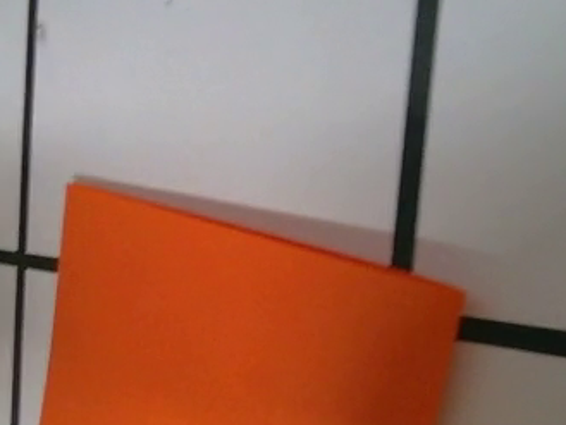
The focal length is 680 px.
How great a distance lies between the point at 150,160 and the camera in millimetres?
145

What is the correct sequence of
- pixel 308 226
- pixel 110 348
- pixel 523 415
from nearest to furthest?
pixel 523 415, pixel 308 226, pixel 110 348

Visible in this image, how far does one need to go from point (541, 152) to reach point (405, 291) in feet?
0.092

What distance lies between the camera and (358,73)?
121 mm

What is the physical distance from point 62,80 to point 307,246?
0.077m

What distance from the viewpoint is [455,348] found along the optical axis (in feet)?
0.359

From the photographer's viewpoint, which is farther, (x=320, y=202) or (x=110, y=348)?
(x=110, y=348)

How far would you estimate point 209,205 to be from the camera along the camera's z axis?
0.446 feet

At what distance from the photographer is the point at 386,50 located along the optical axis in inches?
4.66

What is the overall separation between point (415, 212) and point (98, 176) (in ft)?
0.243

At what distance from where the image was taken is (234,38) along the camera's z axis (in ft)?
0.442

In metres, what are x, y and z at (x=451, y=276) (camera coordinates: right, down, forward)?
(0.026, 0.010, 0.111)

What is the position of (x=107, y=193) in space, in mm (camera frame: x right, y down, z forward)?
(-39, -4, 147)

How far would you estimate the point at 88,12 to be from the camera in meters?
0.157

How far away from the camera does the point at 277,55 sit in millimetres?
129

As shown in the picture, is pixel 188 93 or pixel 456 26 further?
pixel 188 93

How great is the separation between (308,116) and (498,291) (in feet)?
0.146

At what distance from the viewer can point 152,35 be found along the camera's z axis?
0.146 meters

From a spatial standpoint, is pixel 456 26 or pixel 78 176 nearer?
pixel 456 26

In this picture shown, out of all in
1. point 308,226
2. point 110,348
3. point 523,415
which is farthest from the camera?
point 110,348

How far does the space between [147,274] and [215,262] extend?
18 millimetres

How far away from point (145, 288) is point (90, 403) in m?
0.033

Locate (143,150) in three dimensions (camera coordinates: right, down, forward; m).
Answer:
(-0.030, -0.013, 0.146)
